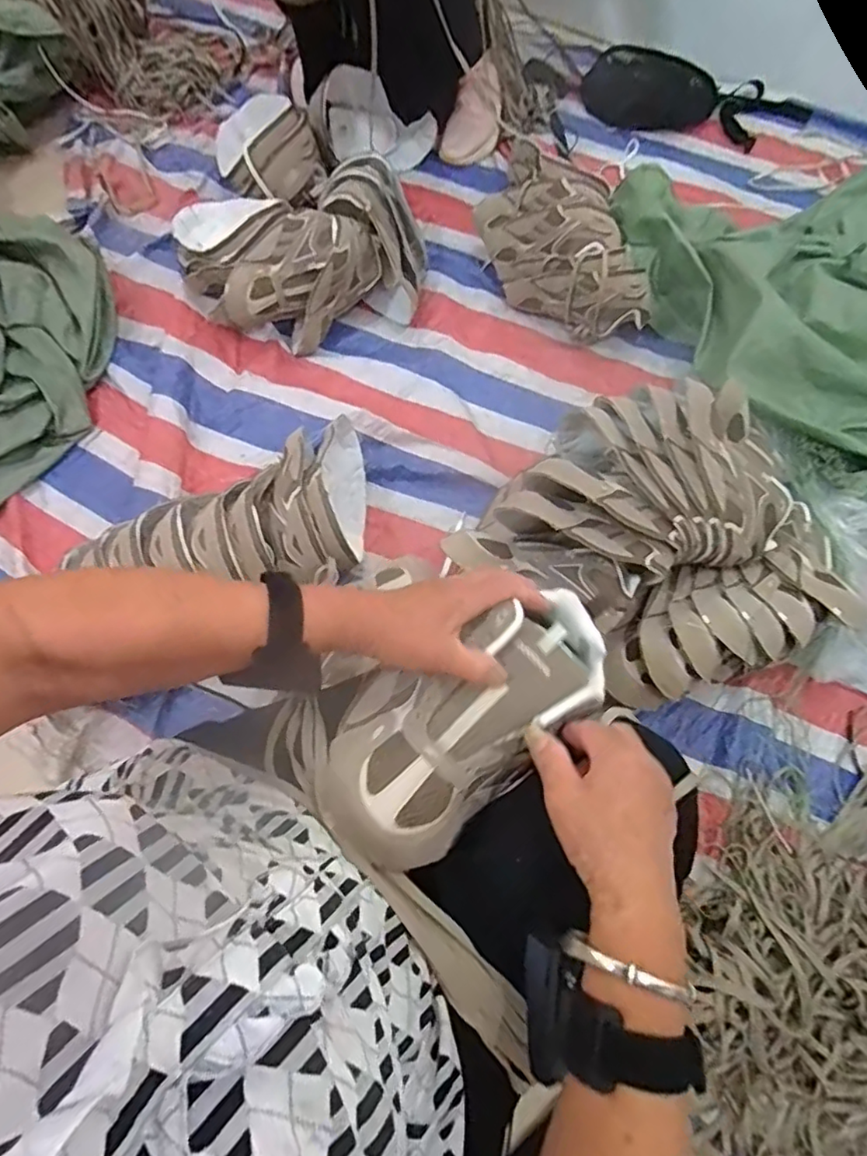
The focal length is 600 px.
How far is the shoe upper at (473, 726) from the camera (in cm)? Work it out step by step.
Endpoints: (332, 829), (578, 596)
True size: about 24.1 cm
Size in the image = sqrt((578 - 332)^2 + (829 - 596)^2) = 339 px
Distance = focal length * true size / size in the image = 600 * 24.1 / 339 = 42.7 cm
